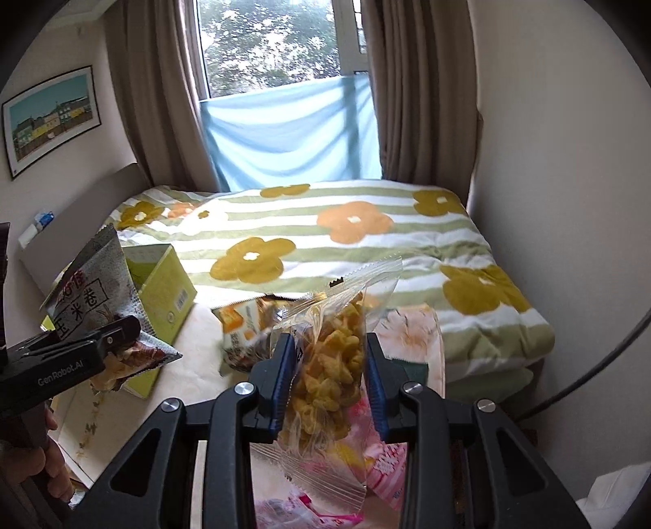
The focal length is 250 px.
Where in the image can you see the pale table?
(199, 326)

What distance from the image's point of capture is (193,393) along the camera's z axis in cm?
26.3

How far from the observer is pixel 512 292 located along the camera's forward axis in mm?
437

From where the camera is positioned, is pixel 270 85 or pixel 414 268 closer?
pixel 414 268

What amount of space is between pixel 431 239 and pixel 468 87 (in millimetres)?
746

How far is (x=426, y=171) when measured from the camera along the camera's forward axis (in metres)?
1.033

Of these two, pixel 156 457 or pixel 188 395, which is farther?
pixel 188 395

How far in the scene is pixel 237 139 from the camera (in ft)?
3.797

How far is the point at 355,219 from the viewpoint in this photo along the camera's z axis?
32.00 inches

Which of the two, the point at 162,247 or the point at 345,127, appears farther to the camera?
the point at 345,127

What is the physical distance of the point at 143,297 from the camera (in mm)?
261

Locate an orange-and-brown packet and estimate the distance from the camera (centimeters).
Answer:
[244,326], 28.4 centimeters

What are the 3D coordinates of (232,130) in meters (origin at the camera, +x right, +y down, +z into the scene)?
(-0.505, -0.808, 1.124)

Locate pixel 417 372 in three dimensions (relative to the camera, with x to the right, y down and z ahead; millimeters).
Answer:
(106, 108, 257)

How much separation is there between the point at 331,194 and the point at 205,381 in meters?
0.844

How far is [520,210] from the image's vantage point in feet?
1.951

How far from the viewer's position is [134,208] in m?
0.993

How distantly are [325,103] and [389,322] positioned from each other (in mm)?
1164

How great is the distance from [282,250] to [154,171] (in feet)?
3.719
